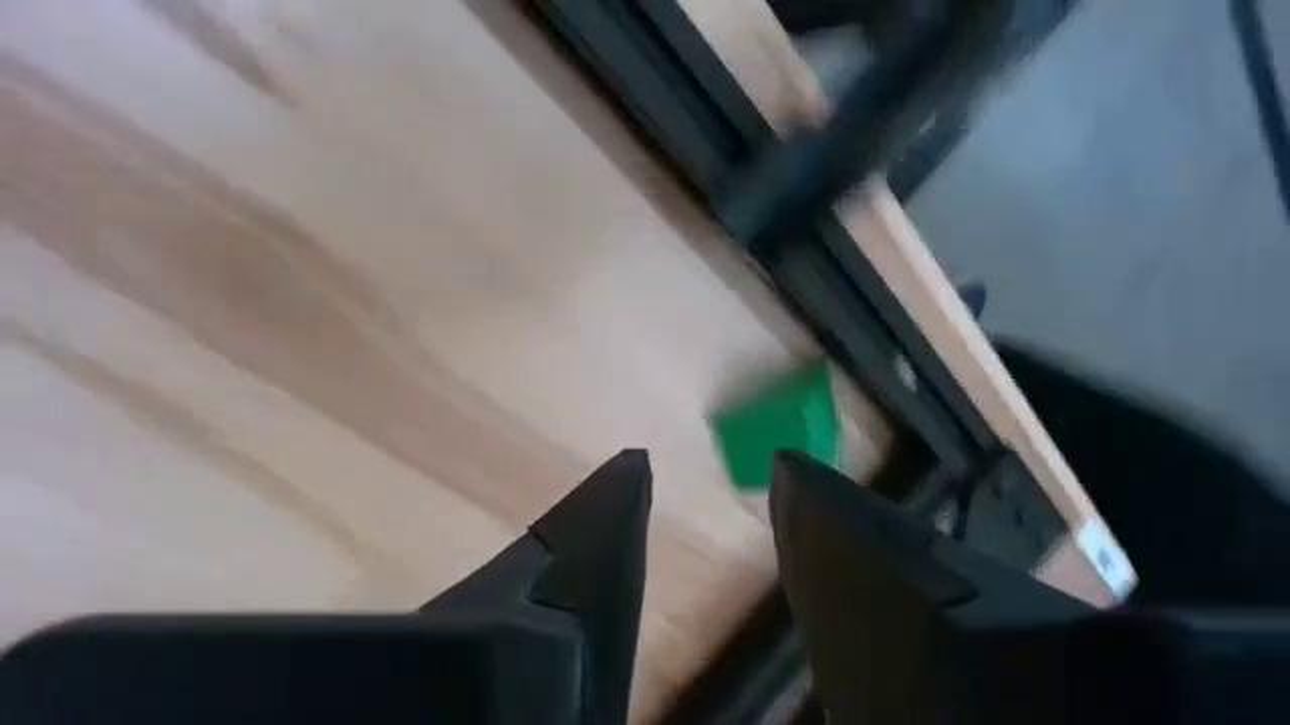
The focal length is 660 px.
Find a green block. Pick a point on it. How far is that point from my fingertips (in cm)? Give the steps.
Where the fingertips would meet: pixel (719, 478), depth ≈ 10.9 cm
Green block: pixel (781, 419), depth ≈ 19.4 cm
Forward = object depth − fingertip depth = 19.4 − 10.9 = 8.5 cm
Right of the fingertips ≈ 2.6 cm
Down from the fingertips ≈ -0.3 cm
Straight-line distance = √(forward² + right² + down²) = √(8.5² + 2.6² + (-0.3)²) = 8.9 cm
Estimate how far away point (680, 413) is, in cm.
18.8
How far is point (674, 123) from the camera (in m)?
0.146
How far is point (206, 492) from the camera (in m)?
0.145
